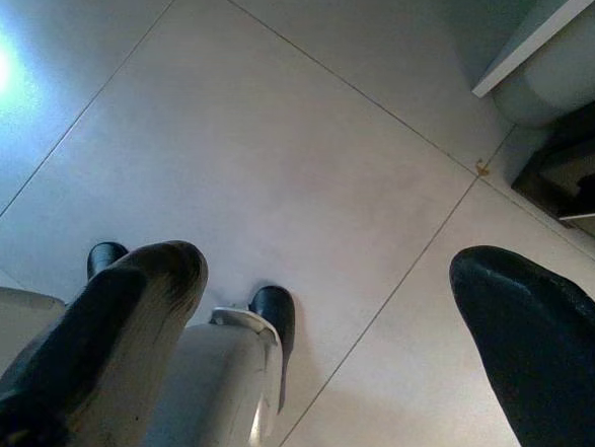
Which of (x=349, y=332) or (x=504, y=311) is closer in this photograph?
(x=504, y=311)

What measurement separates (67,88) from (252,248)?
0.40m

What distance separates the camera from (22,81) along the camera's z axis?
65.5cm

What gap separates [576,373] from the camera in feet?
0.21

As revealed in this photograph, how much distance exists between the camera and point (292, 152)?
0.64 metres

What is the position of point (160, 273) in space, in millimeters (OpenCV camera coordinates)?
(-27, 10, 79)

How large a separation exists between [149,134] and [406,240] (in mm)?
439

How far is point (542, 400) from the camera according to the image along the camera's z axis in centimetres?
7.1

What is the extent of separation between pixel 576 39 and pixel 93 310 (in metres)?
0.55

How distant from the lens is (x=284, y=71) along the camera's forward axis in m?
0.64

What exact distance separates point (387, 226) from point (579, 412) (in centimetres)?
56.7

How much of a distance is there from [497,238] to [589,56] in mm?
265

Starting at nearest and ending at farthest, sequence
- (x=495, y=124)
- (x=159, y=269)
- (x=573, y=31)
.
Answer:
(x=159, y=269) → (x=573, y=31) → (x=495, y=124)

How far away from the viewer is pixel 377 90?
0.63m

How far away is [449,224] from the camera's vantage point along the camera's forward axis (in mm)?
615

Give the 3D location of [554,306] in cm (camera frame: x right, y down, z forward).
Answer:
(4.4, 1.4, 6.9)

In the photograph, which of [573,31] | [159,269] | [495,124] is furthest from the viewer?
[495,124]

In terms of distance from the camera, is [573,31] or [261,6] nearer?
[573,31]

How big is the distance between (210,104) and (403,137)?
0.31 m

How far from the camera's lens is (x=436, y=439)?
603mm

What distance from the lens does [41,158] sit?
25.51 inches

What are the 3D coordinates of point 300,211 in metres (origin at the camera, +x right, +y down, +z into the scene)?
(0.004, -0.019, 0.633)

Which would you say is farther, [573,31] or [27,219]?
[27,219]
